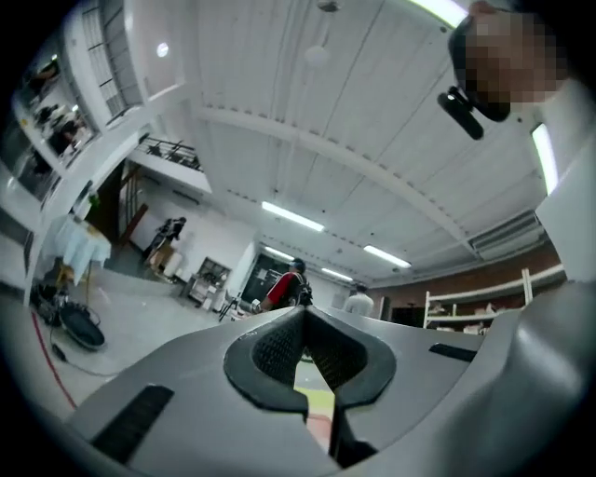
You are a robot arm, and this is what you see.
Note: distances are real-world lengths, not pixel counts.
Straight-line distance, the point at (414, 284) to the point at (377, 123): 4.20 metres.
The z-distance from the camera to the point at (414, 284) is 3.35 metres.
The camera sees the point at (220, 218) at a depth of 4.31 metres.
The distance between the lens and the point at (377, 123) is 1.16 metres.
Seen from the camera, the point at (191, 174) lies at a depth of 3.28 metres.
